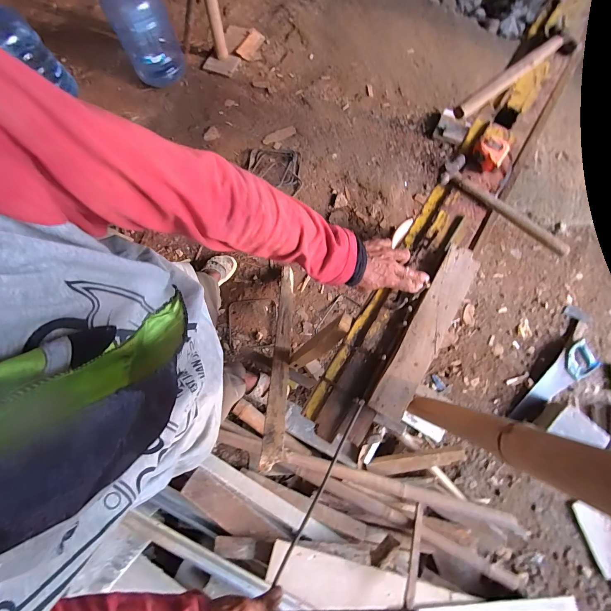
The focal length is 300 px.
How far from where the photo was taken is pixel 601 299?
1.45 metres

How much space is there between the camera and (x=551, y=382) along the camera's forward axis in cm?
134.5

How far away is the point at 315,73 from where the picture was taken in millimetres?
1920

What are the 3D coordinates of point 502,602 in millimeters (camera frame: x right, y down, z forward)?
(706, 1066, 1088)

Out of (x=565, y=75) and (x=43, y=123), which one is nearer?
(x=43, y=123)

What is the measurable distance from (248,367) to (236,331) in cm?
17.7

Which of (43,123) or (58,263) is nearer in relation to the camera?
(43,123)

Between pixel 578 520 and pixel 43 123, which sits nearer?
pixel 43 123

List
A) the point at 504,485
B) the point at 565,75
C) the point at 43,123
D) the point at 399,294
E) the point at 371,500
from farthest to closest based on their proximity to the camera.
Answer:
the point at 504,485 > the point at 371,500 > the point at 565,75 > the point at 399,294 > the point at 43,123

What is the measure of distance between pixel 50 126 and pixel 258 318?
1.28m

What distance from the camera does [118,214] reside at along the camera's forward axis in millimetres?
228

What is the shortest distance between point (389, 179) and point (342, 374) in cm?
125.7

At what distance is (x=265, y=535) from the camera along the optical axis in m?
1.04

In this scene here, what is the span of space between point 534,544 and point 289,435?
1.10 meters

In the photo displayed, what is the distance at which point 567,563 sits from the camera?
1.21 metres

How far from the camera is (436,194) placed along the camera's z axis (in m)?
0.61

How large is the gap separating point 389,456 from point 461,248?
96.4cm

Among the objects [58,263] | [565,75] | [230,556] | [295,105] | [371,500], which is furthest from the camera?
[295,105]

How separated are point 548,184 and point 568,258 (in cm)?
37.4

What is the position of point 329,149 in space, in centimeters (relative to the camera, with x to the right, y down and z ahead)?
(12.5, -81.0, 157.1)

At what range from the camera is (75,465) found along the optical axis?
0.308 ft

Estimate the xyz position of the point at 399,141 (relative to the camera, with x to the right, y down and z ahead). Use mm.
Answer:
(491, -853, 1580)

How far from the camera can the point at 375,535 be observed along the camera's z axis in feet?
3.68
